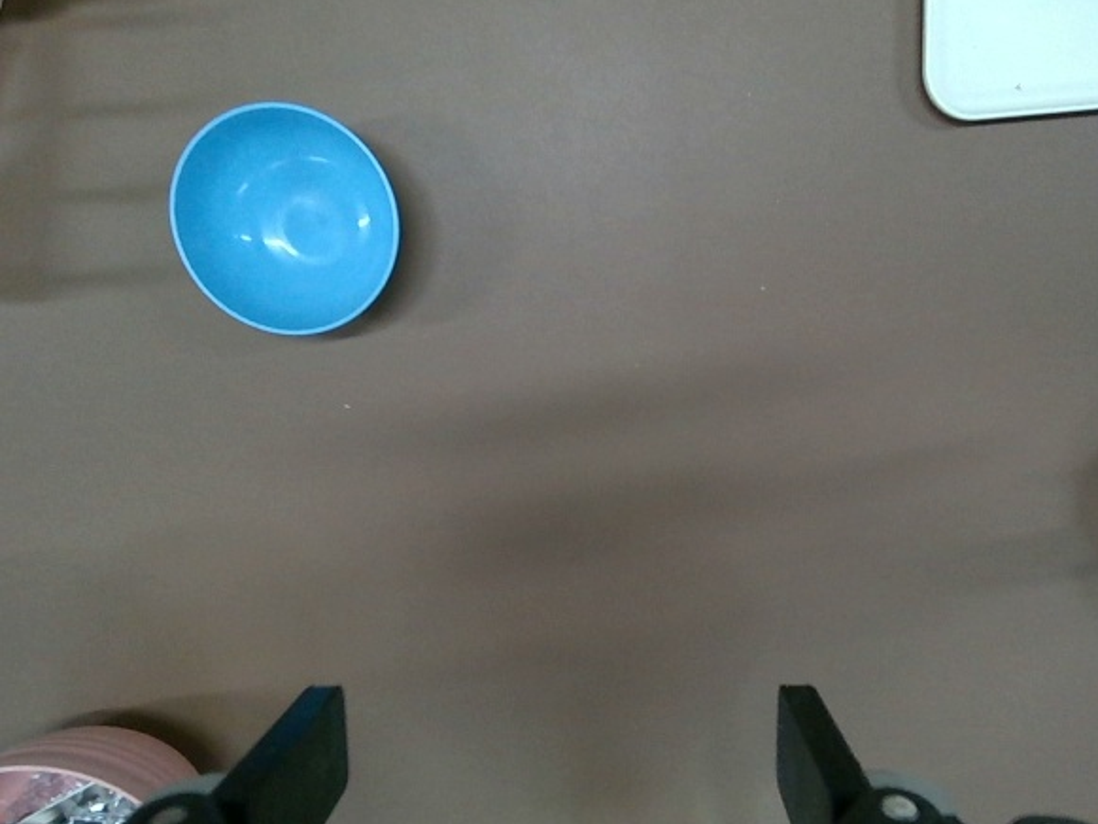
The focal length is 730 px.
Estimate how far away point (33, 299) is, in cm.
49.7
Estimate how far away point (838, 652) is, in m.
0.587
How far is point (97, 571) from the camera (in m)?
0.548
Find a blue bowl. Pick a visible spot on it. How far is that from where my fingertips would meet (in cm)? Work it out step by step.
Where the fingertips would meet: at (564, 701), depth ≈ 16.4 cm
Blue bowl: at (284, 212), depth ≈ 47.8 cm
Forward = object depth − fingertip depth = 47.8 − 16.4 = 31.4 cm
Right of the fingertips ≈ -20.4 cm
Down from the fingertips ≈ -20.1 cm
Distance = √(forward² + right² + down²) = √(31.4² + (-20.4)² + (-20.1)²) = 42.5 cm
